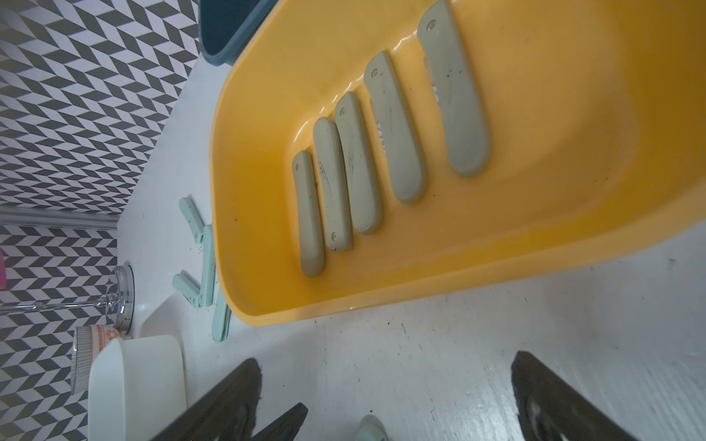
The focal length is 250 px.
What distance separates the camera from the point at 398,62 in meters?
0.167

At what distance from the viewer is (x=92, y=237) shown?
66.1 centimetres

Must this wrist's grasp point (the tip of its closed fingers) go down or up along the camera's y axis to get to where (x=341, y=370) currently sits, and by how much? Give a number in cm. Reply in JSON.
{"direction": "down", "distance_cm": 4.4}

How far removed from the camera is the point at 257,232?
0.635 ft

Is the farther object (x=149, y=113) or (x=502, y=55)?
(x=149, y=113)

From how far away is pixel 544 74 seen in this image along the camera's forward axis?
0.117 metres

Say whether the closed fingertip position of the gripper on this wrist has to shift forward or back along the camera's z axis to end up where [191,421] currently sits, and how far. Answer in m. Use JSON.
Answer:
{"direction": "back", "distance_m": 0.030}

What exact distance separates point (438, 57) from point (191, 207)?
0.356 metres

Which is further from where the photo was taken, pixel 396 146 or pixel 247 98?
pixel 247 98

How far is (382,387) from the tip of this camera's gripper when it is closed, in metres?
0.075

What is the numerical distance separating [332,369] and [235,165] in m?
0.164

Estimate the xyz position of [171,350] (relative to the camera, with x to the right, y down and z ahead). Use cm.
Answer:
(-26.1, 16.0, 33.9)

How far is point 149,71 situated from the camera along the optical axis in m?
0.429

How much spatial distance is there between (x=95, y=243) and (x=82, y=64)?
473 millimetres

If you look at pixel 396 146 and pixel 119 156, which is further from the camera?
pixel 119 156

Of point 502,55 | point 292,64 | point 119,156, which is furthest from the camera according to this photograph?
point 119,156

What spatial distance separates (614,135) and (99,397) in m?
0.628

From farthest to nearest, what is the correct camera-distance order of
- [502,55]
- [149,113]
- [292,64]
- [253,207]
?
[149,113] > [253,207] > [292,64] > [502,55]

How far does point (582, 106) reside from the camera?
108mm

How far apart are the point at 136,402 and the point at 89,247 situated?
58.8cm

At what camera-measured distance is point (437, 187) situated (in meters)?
0.144

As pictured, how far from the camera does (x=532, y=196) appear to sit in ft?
0.382

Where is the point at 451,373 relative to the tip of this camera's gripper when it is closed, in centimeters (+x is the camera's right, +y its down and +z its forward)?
(4.3, 2.2, 3.6)

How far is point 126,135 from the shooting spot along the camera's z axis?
20.31 inches

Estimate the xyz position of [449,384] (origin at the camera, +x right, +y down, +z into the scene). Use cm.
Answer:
(4.7, 7.9, 13.1)

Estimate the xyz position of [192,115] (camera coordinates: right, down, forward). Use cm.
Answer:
(-26.5, -16.3, 38.7)

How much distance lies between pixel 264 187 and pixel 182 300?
254 millimetres
